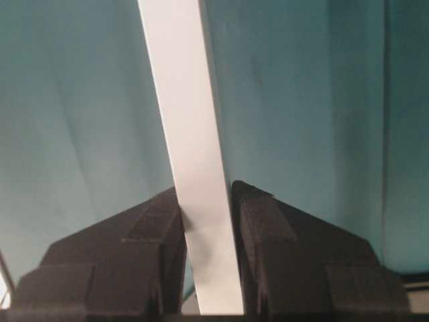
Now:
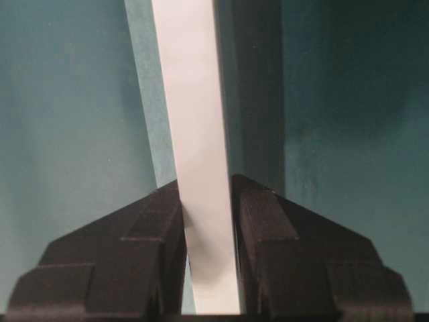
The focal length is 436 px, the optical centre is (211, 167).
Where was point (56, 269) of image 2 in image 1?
on the gripper
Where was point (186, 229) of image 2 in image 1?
moved
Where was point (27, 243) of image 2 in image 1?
[136, 120]
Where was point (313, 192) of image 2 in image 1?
[252, 87]
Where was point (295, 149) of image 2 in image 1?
[243, 69]
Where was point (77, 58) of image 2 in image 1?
hidden
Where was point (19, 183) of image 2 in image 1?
[134, 92]
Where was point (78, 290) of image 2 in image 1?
on the gripper
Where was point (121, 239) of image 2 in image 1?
on the gripper
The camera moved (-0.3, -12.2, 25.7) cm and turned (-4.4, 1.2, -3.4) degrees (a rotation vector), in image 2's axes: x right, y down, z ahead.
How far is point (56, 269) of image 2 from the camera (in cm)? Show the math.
Match in image 1: it moves with the camera, so can't triangulate
Depth by eye ≈ 7.8 cm
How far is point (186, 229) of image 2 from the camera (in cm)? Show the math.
Match in image 1: it moved, so can't triangulate
Depth by eye ≈ 12.8 cm
